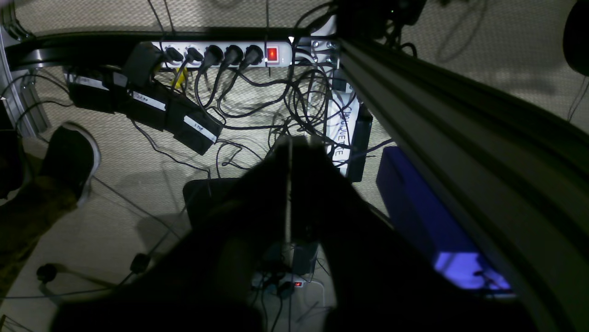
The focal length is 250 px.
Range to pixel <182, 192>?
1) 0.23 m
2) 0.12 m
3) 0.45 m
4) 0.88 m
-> 4
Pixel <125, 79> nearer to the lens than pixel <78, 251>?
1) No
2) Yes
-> 2
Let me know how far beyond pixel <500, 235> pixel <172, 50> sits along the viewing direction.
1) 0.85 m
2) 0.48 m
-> 2
